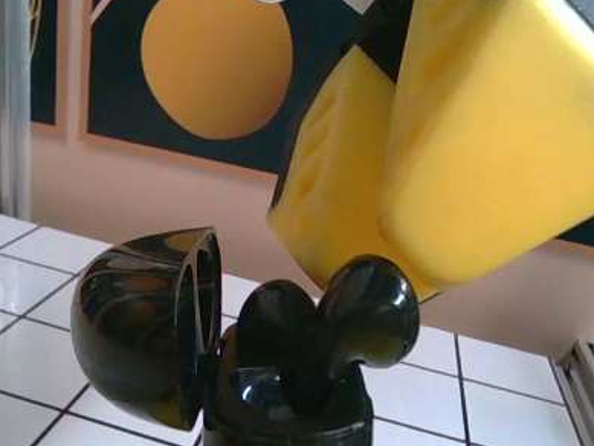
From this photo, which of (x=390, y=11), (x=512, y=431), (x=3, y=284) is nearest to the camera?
(x=390, y=11)

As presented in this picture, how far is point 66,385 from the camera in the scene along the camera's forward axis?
449 millimetres

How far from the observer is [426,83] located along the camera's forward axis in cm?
9.0

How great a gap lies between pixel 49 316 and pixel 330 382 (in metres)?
0.52

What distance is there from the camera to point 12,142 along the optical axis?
748mm

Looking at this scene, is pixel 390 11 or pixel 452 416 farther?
pixel 452 416

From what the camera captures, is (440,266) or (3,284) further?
(3,284)

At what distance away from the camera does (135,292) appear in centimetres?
8.4

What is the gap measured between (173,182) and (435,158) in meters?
0.69

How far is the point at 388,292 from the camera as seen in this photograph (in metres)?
0.07

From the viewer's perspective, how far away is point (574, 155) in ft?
0.26

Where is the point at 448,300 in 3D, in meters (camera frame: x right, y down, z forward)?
(0.179, 0.093, 0.723)

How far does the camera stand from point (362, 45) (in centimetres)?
13.5

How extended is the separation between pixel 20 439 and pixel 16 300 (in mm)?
197

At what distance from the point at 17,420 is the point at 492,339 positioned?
539 millimetres

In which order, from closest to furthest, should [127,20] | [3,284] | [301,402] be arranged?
[301,402], [3,284], [127,20]

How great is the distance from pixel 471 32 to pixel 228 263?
2.253ft

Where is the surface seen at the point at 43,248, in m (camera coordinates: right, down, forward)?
(-0.285, 0.028, 0.663)

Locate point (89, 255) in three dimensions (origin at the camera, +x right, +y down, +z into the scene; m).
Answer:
(-0.235, 0.037, 0.669)

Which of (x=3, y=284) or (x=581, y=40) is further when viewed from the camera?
(x=3, y=284)

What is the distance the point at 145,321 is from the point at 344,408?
3.0 centimetres

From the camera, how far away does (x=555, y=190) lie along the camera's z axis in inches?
3.17

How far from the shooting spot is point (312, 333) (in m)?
0.08
